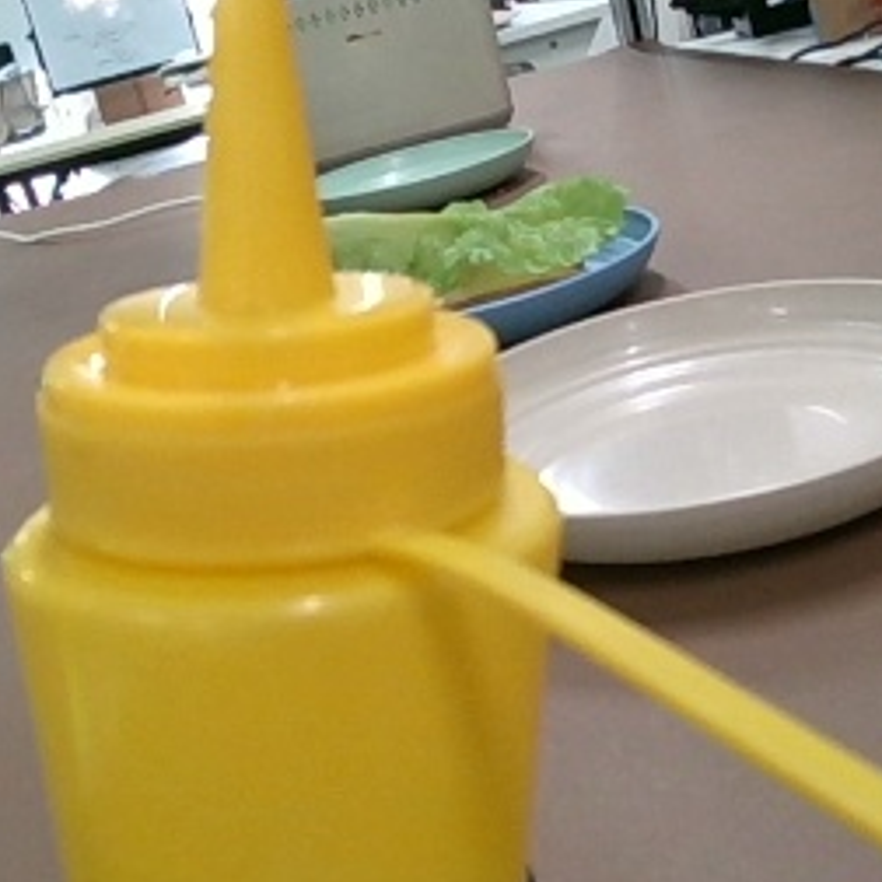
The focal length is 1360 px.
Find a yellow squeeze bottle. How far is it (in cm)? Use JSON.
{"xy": [281, 719], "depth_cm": 8.8}
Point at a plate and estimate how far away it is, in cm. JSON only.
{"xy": [712, 421], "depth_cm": 46.1}
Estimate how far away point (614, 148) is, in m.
1.068
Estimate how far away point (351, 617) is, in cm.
8.7
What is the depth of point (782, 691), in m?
0.308
